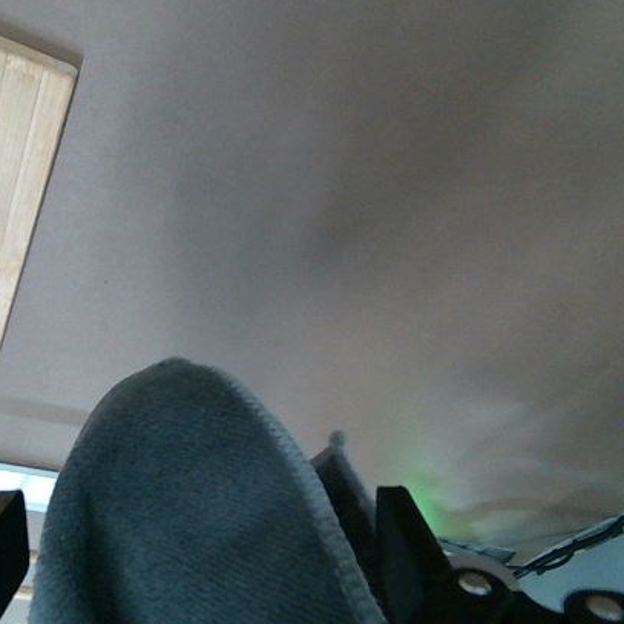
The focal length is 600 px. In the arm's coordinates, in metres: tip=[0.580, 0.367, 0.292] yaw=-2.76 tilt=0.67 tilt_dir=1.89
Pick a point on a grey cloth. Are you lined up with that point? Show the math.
Grey cloth: pixel (195, 523)
Going straight down, the gripper lands at: (241, 46)
Gap right in the picture ≈ -0.004 m
Gap up in the picture ≈ -0.019 m
Picture right, in the arm's axes = (cos(yaw), sin(yaw)) = (cos(-2.76), sin(-2.76)) = (-0.928, -0.372)
Picture up, in the arm's axes = (-sin(yaw), cos(yaw)) = (0.372, -0.928)
Move = gap right × picture right + gap up × picture up = -0.004 × (-0.928, -0.372) + (-0.019) × (0.372, -0.928) = (-0.003, 0.019) m
Goal = tip + move = (0.580, 0.367) + (-0.003, 0.019) = (0.577, 0.386) m
Length of the move = √((-0.003)² + 0.019²) = 0.019 m
Lined up (within 0.02 m)? 0.019 < 0.02, so yes
